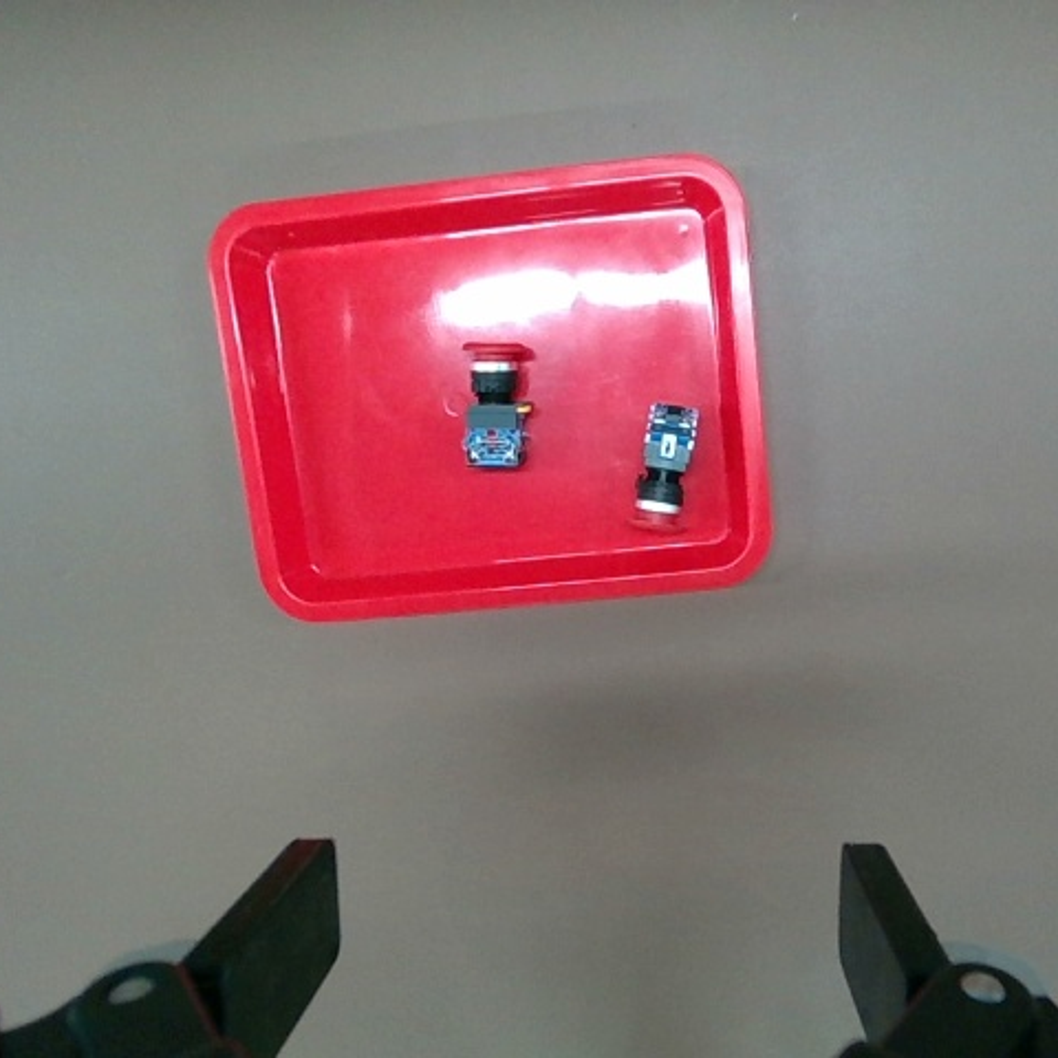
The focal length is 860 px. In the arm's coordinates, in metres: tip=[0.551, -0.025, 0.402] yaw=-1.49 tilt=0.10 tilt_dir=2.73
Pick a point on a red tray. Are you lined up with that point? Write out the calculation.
Red tray: pixel (607, 265)
Spot straight below the gripper: (659, 526)
Offset right in the image ≈ -0.032 m
Offset up in the image ≈ 0.165 m
Image right, in the arm's axes = (cos(yaw), sin(yaw)) = (cos(-1.49), sin(-1.49)) = (0.081, -0.997)
Image up, in the arm's axes = (-sin(yaw), cos(yaw)) = (0.997, 0.081)
Move = offset right × image right + offset up × image up = -0.032 × (0.081, -0.997) + 0.165 × (0.997, 0.081) = (0.162, 0.045) m
New position = tip + move = (0.551, -0.025) + (0.162, 0.045) = (0.713, 0.020) m
Length of the move = √(0.162² + 0.045²) = 0.168 m
Lined up (within 0.02 m)? 0.168 ≥ 0.02, so no
